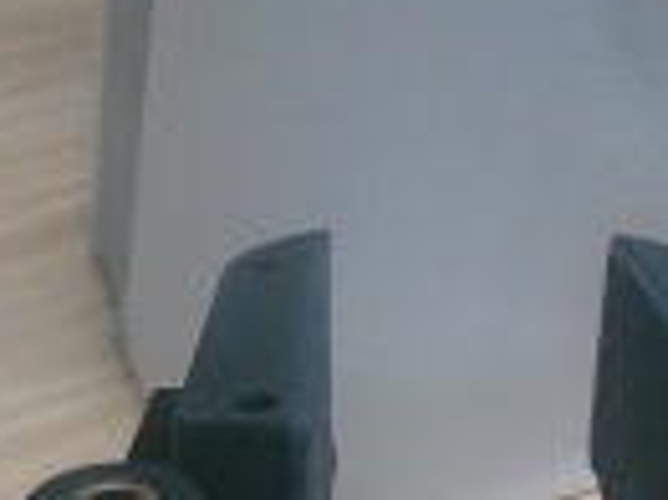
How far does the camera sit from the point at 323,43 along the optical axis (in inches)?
7.57

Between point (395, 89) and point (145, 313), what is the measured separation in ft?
0.323

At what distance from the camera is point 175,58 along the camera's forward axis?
217mm

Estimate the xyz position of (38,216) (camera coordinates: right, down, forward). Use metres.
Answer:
(-0.087, -0.010, 0.330)

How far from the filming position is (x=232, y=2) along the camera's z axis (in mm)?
199

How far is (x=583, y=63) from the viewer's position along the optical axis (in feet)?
0.613

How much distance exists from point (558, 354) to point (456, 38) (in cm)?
8.2

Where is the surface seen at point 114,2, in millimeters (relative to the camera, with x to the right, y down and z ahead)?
(-48, -54, 247)

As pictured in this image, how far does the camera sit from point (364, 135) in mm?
201

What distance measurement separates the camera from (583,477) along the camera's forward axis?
0.926 ft

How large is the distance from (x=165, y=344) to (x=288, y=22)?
9.6 cm

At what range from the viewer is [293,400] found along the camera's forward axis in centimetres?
7.9

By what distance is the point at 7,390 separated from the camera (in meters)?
0.281

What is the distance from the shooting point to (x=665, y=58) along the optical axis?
0.186 m

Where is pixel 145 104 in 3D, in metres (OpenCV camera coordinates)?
(-0.039, -0.030, 0.234)
